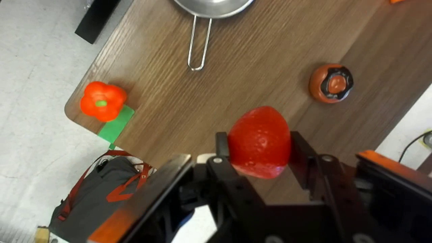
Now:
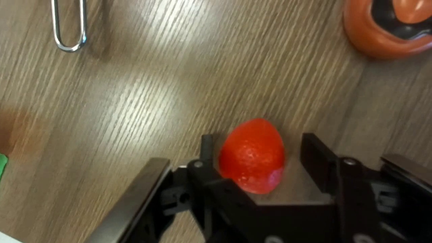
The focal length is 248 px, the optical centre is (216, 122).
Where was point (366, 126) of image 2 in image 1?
[305, 126]
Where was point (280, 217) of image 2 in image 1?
on the gripper
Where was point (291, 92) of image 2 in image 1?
[280, 106]
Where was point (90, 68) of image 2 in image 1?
[191, 74]
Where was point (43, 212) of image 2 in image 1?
[148, 142]
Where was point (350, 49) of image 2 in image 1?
[308, 93]
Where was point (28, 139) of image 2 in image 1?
[148, 103]
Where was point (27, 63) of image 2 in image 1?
[157, 64]
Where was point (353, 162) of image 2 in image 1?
on the gripper
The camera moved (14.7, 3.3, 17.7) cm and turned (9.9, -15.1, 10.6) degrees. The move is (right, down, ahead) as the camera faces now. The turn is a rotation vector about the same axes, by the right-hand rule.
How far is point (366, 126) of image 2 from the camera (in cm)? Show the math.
Match in image 1: (305, 126)
Lens distortion: small
With the camera's turn undone = (305, 126) rotated by (-9.9, 15.1, -10.6) degrees = (394, 147)
Disparity in x = 394 - 366 = 28 px
Pixels from centre = 394 - 216 = 178 px
Depth = (focal length · move right - pixels from centre · move ahead) / disparity = (248 · 14.7 - 178 · 17.7) / 28 = (3645.6 - 3150.6) / 28 = 495 / 28 = 17.7 cm
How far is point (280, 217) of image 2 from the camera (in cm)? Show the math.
Match in image 1: it moves with the camera, so can't triangulate
Depth ≈ 8.5 cm
